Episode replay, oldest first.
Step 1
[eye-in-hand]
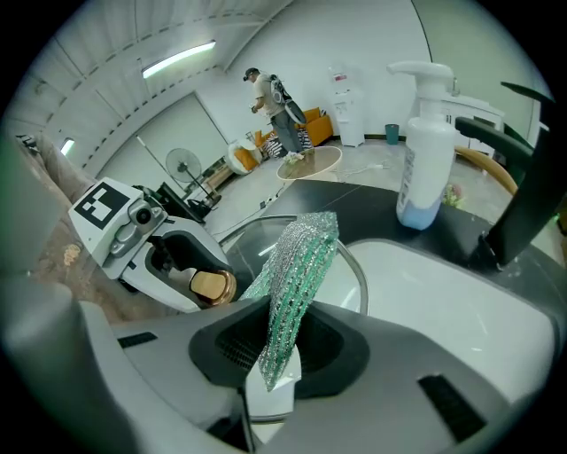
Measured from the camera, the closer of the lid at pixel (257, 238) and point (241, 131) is the lid at pixel (257, 238).
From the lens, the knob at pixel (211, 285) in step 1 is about 11.8 centimeters away.
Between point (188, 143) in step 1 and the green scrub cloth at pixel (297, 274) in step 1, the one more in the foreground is the green scrub cloth at pixel (297, 274) in step 1.
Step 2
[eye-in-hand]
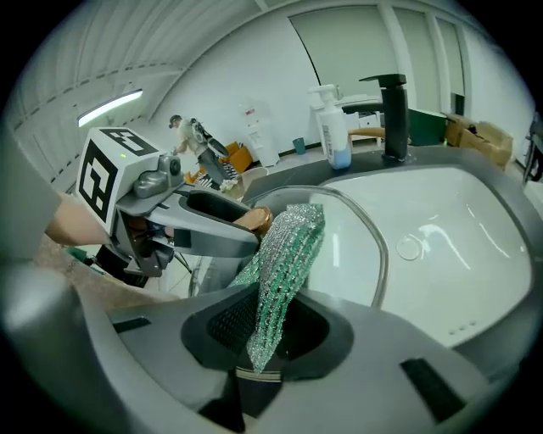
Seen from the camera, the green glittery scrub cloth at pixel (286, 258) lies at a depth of 7.1 centimeters.
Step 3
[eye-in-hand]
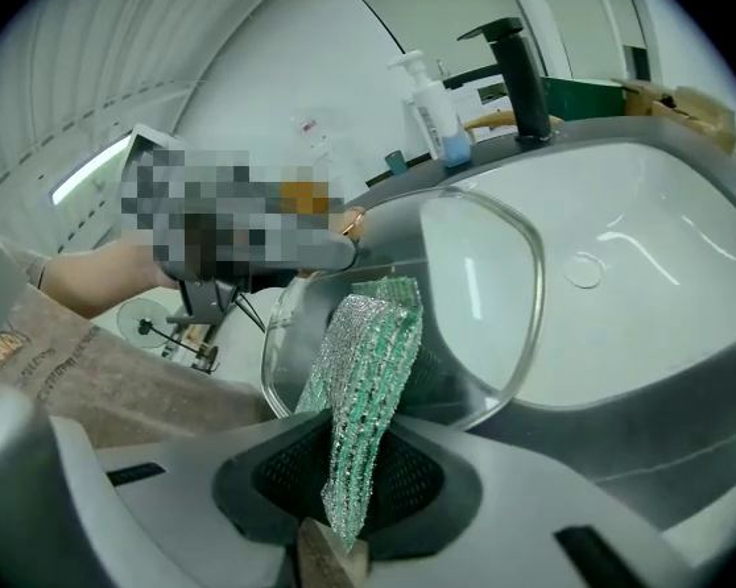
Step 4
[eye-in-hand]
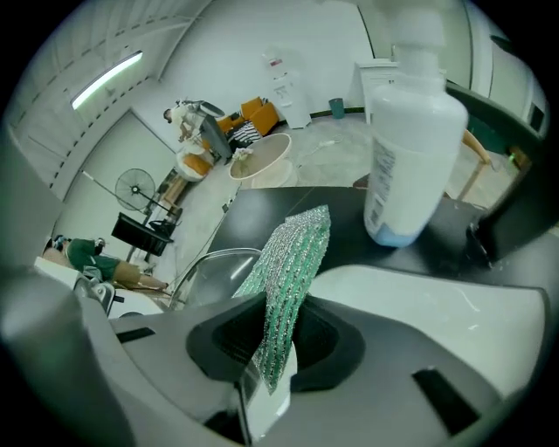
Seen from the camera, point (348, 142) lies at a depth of 130.5 centimeters.
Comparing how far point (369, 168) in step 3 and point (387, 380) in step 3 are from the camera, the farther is point (369, 168) in step 3.
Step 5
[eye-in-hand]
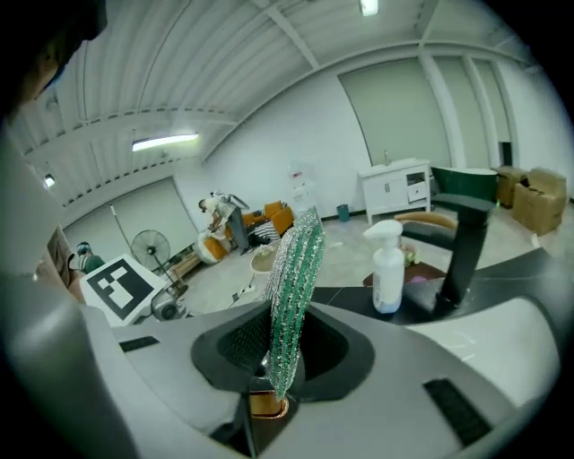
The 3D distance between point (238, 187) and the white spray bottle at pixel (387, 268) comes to 377.9 centimeters.
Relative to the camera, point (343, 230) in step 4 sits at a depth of 14.1 centimeters.
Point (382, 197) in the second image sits 18.6 centimeters from the camera.
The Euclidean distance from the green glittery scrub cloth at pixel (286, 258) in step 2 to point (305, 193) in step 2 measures 20.2 centimeters.
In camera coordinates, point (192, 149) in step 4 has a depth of 221.9 centimeters.
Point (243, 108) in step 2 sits 182.6 centimeters from the camera.
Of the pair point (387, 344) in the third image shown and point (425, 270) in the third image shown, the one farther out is point (425, 270) in the third image shown.
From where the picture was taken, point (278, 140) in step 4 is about 105.2 centimeters away.
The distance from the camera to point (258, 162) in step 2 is 288.1 centimeters.
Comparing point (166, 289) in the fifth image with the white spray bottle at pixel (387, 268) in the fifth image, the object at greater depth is point (166, 289) in the fifth image.
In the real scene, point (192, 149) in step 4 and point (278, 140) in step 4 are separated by 232.9 centimeters, point to point.
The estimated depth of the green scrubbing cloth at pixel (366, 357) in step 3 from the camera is 7.2 centimeters.
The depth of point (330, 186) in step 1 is 25.3 centimeters.
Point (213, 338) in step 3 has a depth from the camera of 262.4 centimeters.
